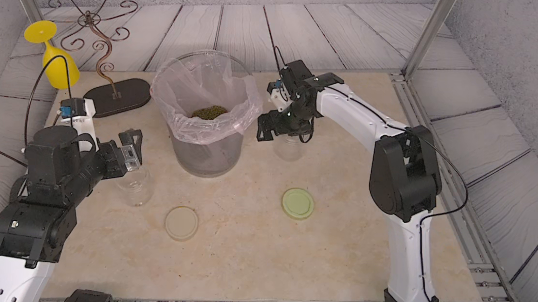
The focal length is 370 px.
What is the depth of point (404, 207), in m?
0.561
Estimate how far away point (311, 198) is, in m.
0.929
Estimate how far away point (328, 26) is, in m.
1.141
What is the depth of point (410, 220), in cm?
58.0
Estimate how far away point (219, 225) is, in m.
0.899
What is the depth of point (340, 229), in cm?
89.0
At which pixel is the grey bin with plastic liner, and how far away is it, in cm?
(186, 82), 93.2 cm
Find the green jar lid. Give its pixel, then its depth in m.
(296, 202), 0.926 m
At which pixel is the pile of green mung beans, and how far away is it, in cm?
(214, 110), 102.8 cm
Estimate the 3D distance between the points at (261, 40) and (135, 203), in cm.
62.7
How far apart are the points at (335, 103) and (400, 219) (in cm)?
22.1
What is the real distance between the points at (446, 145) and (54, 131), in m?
1.082
